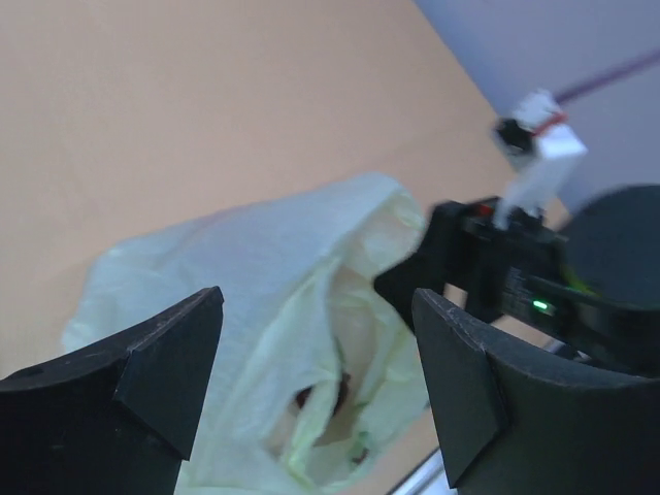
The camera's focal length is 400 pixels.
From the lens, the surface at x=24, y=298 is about 36cm away.
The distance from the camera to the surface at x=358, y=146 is 54cm.
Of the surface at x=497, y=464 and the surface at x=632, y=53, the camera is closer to the surface at x=497, y=464.
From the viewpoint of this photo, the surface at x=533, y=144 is 24cm away.
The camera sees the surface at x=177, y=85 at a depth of 48cm.
